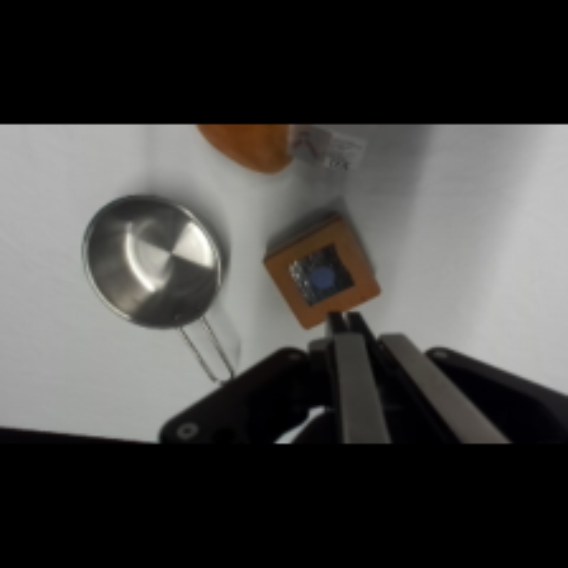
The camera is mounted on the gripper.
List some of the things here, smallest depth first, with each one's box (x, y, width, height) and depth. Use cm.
orange object with tag: [198, 124, 94, 51], 24.2 cm
orange square box: [264, 213, 116, 117], 29.2 cm
stainless steel saucepan: [84, 195, 149, 188], 34.6 cm

